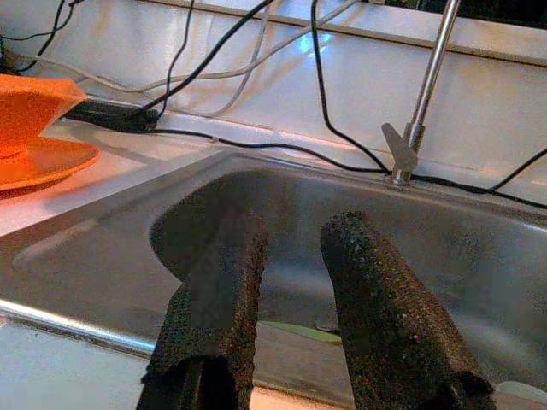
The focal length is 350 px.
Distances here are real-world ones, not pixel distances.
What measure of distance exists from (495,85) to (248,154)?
0.373 m

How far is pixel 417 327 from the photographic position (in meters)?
0.061

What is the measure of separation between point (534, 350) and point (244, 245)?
1.622 feet

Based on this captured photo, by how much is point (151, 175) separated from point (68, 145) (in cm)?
7.8

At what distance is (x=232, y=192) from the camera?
412 mm

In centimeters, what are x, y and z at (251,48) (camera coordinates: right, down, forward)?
(-3.2, -23.2, 51.6)

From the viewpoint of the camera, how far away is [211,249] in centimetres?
8.1

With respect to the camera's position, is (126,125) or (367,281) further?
(126,125)

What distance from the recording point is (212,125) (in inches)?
22.03

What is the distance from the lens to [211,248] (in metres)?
0.081

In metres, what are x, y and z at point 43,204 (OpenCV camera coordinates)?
(-0.147, 0.003, 0.217)

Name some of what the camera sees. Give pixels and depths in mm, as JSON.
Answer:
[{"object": "basin", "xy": [479, 255], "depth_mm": 454}]

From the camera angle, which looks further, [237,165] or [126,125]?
[126,125]

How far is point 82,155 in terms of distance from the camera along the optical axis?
11.09 inches

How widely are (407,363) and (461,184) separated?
0.542 meters

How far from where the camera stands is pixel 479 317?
0.457 meters

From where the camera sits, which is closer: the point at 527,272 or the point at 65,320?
the point at 65,320

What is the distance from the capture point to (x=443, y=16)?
1.418 ft
